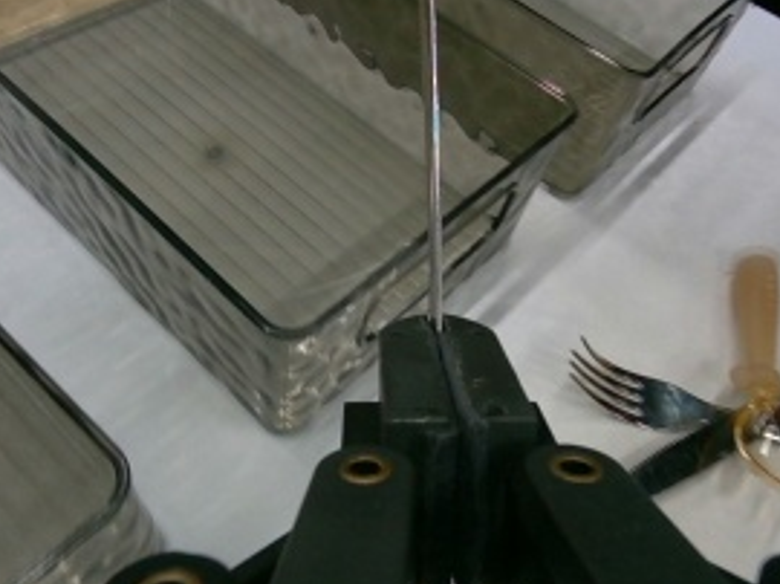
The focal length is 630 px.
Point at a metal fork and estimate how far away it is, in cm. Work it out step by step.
Location: (642, 400)
Opposite edges: (571, 362), (697, 425)
Size in the image = sqrt((697 - 571)^2 + (425 - 362)^2) = 141 px
True size: about 5.7 cm
Depth = focal length * true size / size in the image = 630 * 5.7 / 141 = 25.5 cm
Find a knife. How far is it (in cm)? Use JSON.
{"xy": [694, 452], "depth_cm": 24.6}
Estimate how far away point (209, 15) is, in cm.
35.1
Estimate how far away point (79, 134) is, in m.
0.290
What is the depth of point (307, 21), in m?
0.310
